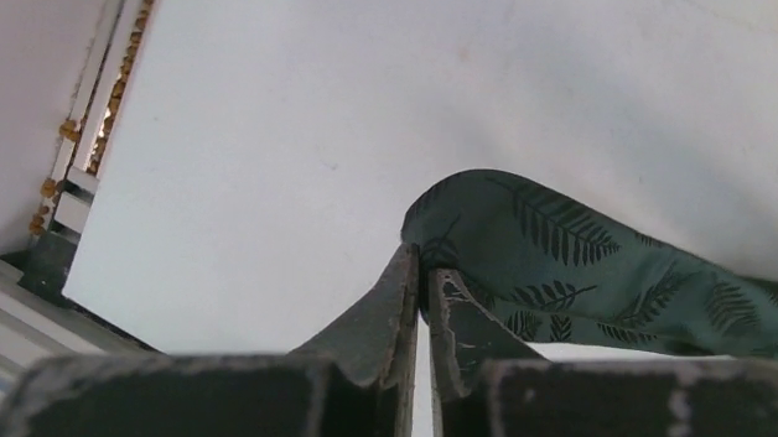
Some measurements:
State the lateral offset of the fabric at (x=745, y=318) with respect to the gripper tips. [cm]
right: 15.0cm
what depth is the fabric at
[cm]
around 24.8cm
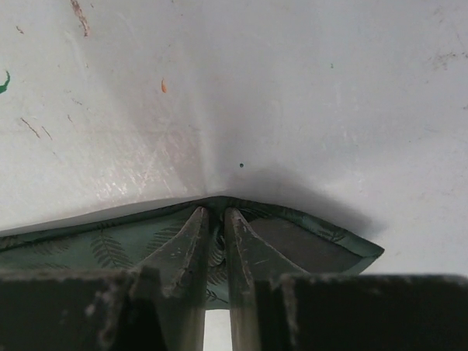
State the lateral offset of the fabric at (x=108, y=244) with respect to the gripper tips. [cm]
left: 5.3cm
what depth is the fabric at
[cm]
around 16.3cm
